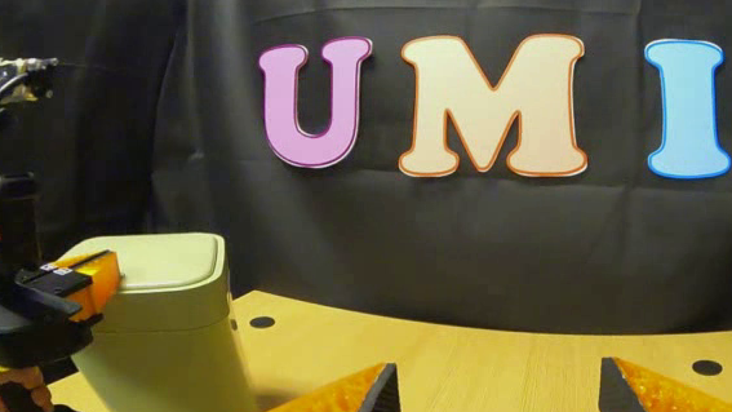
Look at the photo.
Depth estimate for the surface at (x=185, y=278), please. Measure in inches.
13.5
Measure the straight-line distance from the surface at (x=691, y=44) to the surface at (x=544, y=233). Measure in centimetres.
49.6
